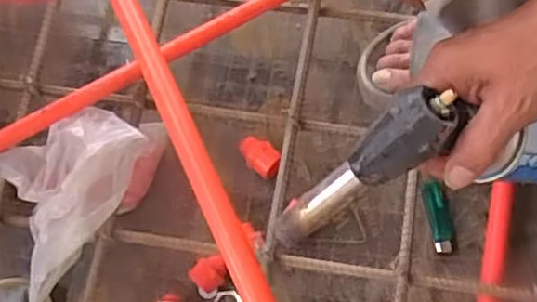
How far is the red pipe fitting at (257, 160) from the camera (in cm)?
78.0
